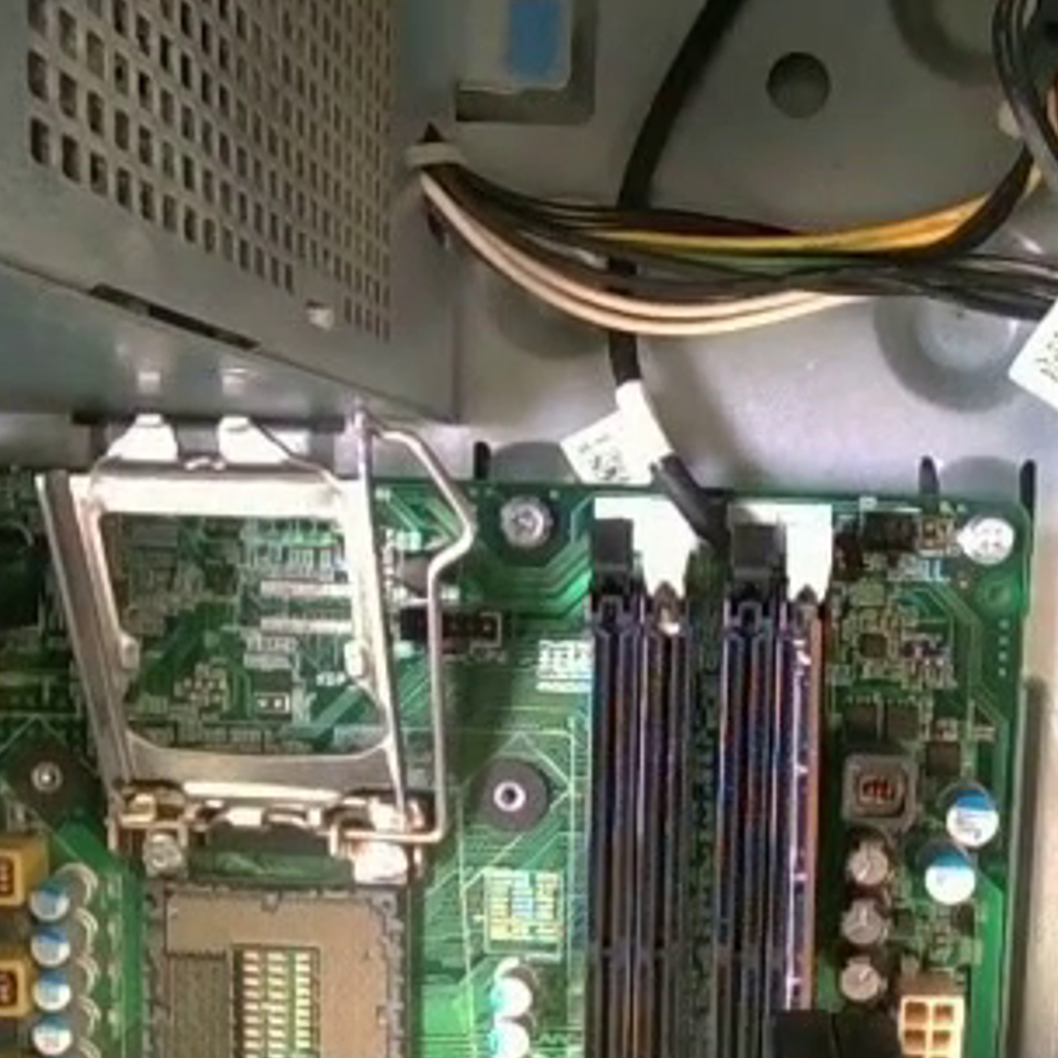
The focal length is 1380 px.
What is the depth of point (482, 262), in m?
0.22
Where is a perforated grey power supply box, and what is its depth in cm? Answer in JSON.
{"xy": [144, 78], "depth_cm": 10.7}
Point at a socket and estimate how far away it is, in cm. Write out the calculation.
Location: (262, 997)
Edges: (159, 1009), (406, 1016)
Span in pixels = √((406 - 159)² + (1016 - 1009)²) = 247 px
Actual span ≈ 4.0 cm
Depth = focal length × actual span / span in pixels = 1380 × 4.0 / 247 = 22.3 cm
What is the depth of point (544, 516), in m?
0.21
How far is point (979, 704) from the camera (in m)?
0.22
